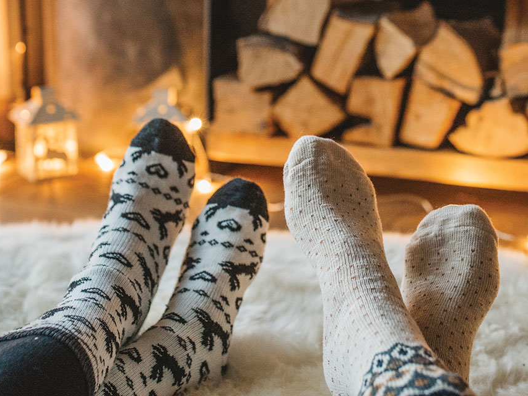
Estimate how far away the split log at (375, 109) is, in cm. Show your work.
Edge pixels: (378, 77), (368, 146)
True span ≈ 13.9 cm
Apparent span = √((378 - 368)² + (146 - 77)²) = 70 px
Focal length ≈ 910 px
Depth = focal length × true span / apparent span = 910 × 13.9 / 70 = 180.7 cm
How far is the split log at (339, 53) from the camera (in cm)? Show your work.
Edge pixels: (375, 16), (341, 95)
True span ≈ 16.9 cm
Apparent span = √((375 - 341)² + (95 - 16)²) = 86 px
Depth = focal length × true span / apparent span = 910 × 16.9 / 86 = 178.8 cm
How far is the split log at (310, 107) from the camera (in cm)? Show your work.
Edge pixels: (287, 89), (329, 131)
True span ≈ 12.1 cm
Apparent span = √((329 - 287)² + (131 - 89)²) = 59 px
Depth = focal length × true span / apparent span = 910 × 12.1 / 59 = 186.6 cm
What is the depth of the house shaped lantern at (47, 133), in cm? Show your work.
Edge pixels: (43, 85), (43, 179)
True span ≈ 20.3 cm
Apparent span = 179 - 85 = 94 px
Depth = focal length × true span / apparent span = 910 × 20.3 / 94 = 196.5 cm
